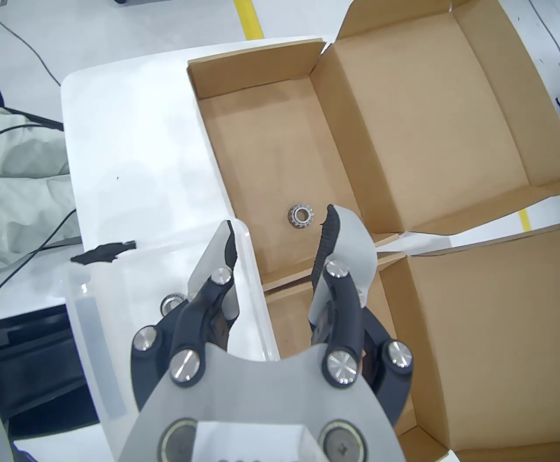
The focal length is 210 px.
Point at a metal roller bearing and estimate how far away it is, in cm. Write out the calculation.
Location: (300, 215)
Edge pixels: (288, 216), (313, 216)
Span in pixels = 313 − 288 = 25 px
True span ≈ 3.8 cm
Depth = focal length × true span / span in pixels = 210 × 3.8 / 25 = 31.9 cm
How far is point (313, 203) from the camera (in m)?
0.336
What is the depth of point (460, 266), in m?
0.253
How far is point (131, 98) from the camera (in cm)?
31.9
